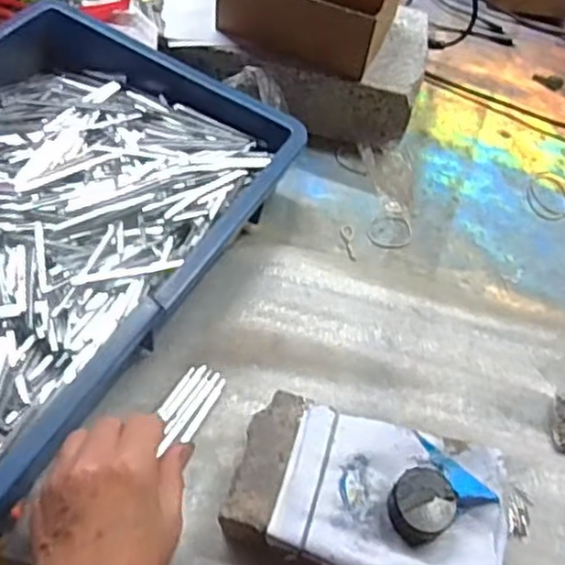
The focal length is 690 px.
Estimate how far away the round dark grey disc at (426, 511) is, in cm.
42.6
